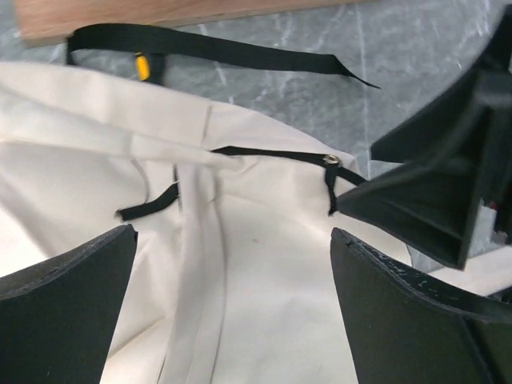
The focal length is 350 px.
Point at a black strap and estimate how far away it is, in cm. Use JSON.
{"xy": [123, 38], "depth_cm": 33.5}
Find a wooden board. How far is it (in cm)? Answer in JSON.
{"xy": [48, 18], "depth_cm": 33.5}
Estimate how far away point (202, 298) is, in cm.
22.3
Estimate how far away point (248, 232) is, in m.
0.279
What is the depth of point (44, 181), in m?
0.227
